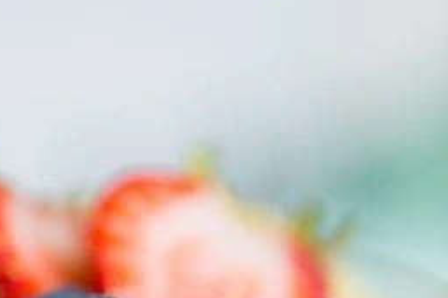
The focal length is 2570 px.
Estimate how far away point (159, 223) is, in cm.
38.3
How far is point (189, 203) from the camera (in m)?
0.389
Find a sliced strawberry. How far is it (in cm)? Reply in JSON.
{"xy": [199, 251], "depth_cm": 38.6}
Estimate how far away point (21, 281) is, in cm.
38.4
